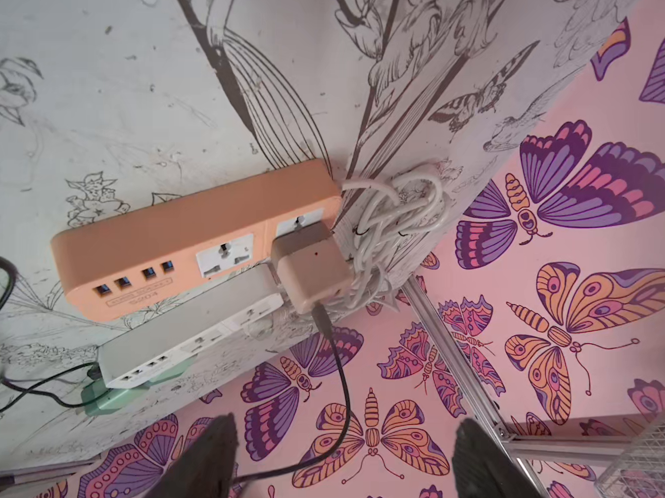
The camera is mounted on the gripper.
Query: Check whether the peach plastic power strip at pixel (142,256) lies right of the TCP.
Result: No.
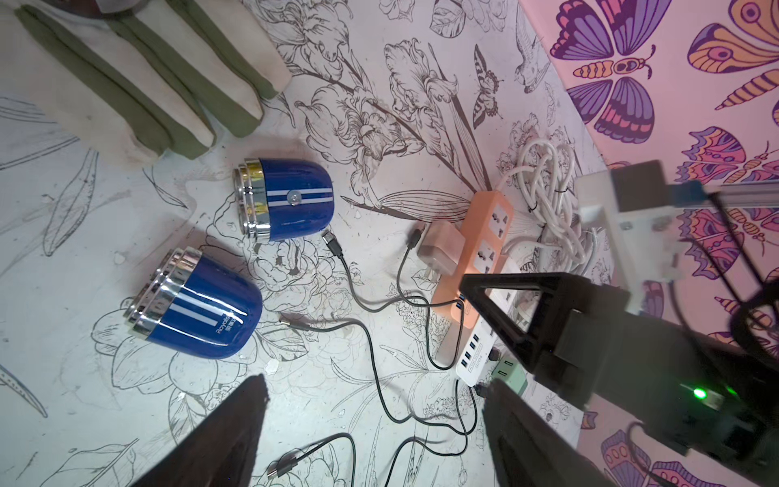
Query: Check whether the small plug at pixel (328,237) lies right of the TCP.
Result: No.
